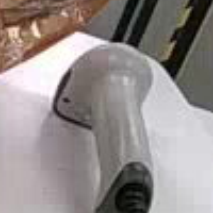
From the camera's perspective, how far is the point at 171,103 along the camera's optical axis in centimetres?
56.6

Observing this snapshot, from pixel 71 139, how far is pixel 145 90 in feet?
0.236

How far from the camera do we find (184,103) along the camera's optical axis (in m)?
0.584

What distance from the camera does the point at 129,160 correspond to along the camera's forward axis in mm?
287

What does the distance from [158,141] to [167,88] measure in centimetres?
16.9

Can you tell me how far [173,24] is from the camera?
2.517 metres

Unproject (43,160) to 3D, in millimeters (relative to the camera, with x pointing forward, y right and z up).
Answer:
(340, -47, -39)

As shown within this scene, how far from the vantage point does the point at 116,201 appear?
10.80 inches

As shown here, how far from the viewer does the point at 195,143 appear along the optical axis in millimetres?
490

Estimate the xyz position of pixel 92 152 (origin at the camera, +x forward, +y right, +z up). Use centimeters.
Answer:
(38.1, -1.3, -3.6)

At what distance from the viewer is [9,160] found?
32.1 centimetres

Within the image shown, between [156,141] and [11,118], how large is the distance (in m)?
0.147

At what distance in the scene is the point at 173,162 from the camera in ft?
1.415

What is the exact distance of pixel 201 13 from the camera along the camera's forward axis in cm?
152.6

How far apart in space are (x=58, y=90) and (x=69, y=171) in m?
0.079

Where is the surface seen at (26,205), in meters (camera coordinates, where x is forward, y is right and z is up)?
(0.288, -0.050, -0.060)
